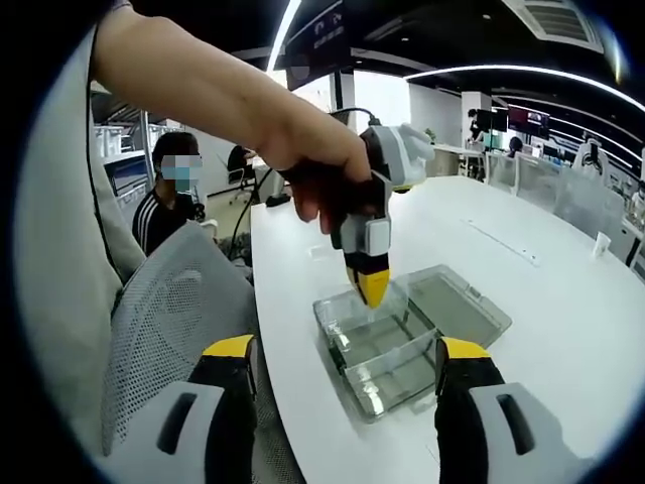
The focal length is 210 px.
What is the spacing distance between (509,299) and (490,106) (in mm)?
6160

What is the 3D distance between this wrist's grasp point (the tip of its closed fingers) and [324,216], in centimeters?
12.4

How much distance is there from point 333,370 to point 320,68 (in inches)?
38.88

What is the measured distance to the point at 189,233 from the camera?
26.2 centimetres

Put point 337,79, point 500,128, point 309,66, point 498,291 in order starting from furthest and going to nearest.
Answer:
point 500,128, point 337,79, point 309,66, point 498,291

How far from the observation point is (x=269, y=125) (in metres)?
0.141

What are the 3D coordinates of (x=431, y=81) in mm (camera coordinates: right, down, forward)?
(2298, -4076, 3711)

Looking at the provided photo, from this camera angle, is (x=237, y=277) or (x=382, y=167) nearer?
(x=382, y=167)

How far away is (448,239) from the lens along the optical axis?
0.469 meters

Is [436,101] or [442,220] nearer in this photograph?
[442,220]

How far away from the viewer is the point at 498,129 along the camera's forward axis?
8.235 feet

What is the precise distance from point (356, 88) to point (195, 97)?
4.859 meters

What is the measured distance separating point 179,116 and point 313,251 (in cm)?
37.6

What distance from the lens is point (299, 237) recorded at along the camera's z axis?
0.519 meters

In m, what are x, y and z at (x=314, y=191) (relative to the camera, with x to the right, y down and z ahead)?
(-0.024, -0.054, 0.204)

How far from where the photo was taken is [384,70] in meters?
3.485

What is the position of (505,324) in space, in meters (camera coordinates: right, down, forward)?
(0.233, 0.110, 0.215)

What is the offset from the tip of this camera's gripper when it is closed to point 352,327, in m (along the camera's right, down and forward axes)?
(0.007, 0.058, 0.153)

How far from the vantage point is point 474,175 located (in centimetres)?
333.4

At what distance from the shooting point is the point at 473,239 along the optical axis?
0.464 metres

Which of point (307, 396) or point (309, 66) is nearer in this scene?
point (307, 396)

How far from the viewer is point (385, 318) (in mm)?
289

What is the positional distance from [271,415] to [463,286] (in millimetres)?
325

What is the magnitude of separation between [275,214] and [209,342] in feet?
1.667

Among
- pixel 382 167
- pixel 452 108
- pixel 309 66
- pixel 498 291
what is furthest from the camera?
pixel 452 108

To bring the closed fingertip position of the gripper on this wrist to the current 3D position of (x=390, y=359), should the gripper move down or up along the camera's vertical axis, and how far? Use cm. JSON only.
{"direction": "down", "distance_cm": 6.6}

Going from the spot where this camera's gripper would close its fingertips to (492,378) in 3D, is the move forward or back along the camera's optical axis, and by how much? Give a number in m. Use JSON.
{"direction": "back", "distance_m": 0.070}
